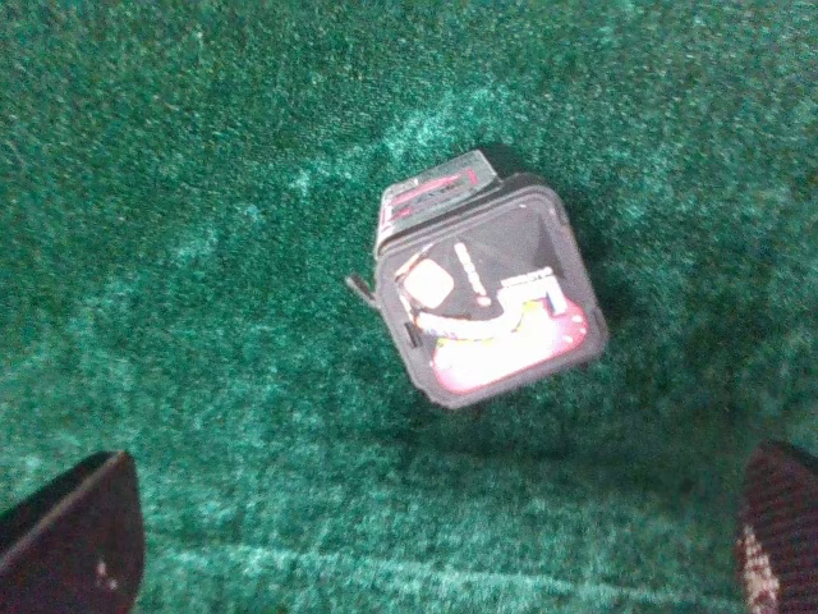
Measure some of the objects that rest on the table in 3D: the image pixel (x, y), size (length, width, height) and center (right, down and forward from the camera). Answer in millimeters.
1. black square tape measure: [483, 289], [45, 43, 81], [15, -14, 204] mm

